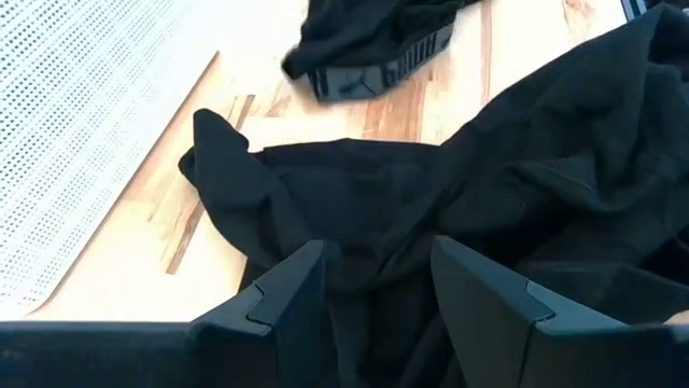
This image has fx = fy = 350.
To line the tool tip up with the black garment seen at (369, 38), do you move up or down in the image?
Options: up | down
up
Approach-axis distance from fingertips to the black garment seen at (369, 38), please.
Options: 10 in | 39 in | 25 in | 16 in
10 in
